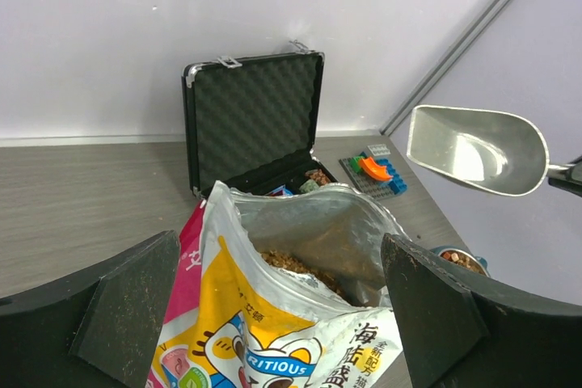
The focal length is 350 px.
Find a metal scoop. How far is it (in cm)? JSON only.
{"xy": [481, 145], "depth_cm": 34.9}
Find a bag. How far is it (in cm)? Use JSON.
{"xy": [272, 335], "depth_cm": 26.1}
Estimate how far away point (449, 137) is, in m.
0.341
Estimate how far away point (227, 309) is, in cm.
29.0
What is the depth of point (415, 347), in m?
0.112
